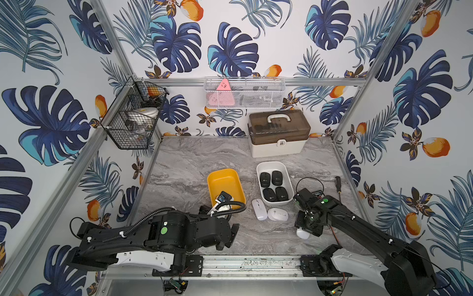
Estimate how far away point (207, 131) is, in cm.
124.8
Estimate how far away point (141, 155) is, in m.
1.060
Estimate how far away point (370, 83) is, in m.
0.929
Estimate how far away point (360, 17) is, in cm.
75.2
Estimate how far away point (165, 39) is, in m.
0.810
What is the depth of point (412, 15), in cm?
72.0
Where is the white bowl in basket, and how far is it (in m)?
(143, 114), 0.810 m
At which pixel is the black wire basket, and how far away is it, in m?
(131, 120), 0.820 m
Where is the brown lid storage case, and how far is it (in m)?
(278, 132), 0.958 m
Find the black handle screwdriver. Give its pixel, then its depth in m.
(338, 178), 1.004 m
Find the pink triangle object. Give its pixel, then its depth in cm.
(222, 96), 89.1 cm
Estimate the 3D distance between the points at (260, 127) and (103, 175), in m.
0.753
